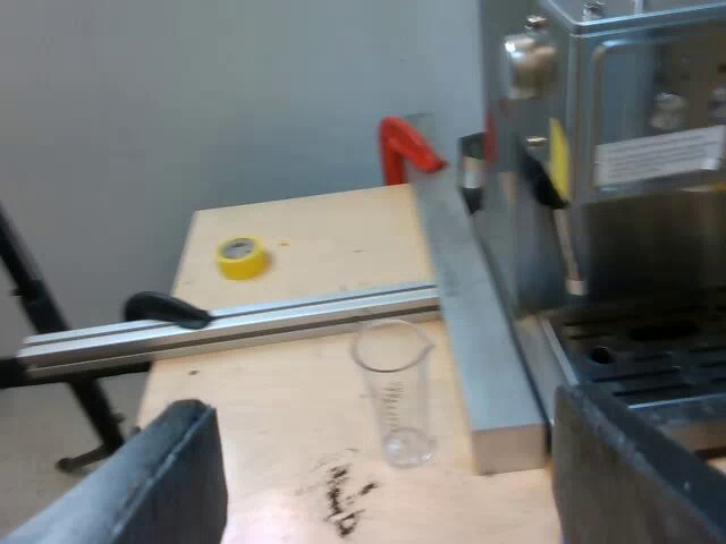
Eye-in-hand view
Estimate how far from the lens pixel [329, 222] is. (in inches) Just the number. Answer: 33.0
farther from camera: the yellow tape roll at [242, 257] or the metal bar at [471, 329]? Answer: yellow tape roll
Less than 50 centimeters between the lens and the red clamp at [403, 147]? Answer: no
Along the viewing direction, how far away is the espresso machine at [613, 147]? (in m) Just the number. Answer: 0.362
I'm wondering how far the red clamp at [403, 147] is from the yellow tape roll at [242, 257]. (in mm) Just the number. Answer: 255
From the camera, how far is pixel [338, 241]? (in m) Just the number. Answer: 0.805
